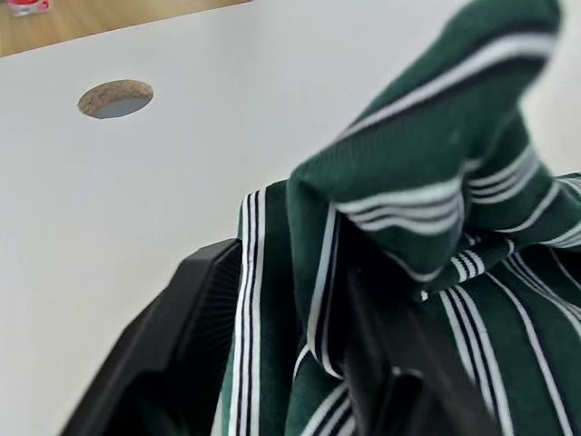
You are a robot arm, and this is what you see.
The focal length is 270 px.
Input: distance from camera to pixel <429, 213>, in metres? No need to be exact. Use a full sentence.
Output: Pixel <429, 213> is at a depth of 0.06 m.
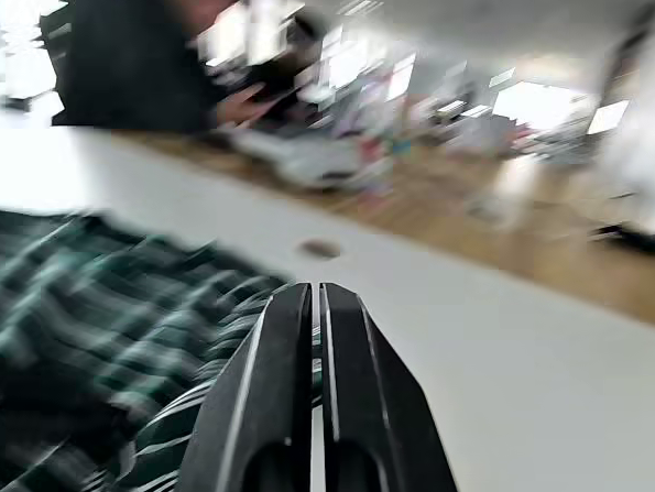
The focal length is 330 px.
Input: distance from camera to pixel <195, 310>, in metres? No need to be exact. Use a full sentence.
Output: Pixel <195, 310> is at a depth of 0.24 m.
